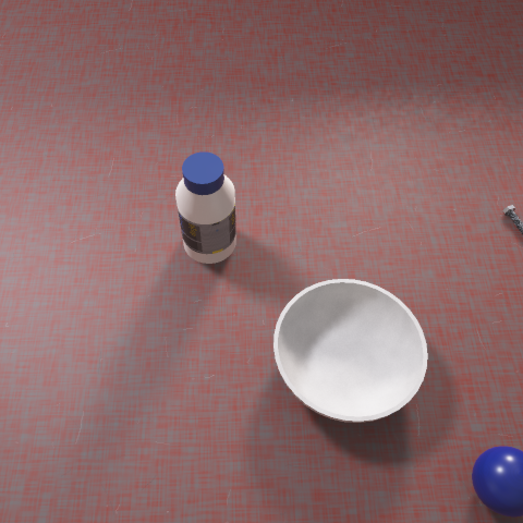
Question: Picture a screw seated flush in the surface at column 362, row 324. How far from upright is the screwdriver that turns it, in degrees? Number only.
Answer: 32

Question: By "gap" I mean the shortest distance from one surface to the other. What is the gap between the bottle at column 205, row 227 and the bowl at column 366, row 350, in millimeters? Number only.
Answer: 76

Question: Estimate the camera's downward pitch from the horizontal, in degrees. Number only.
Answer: 59

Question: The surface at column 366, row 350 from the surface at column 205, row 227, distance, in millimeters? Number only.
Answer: 154

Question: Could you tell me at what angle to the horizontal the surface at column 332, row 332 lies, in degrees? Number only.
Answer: 1

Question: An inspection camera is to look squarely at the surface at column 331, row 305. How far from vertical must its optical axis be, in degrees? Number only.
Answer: 48

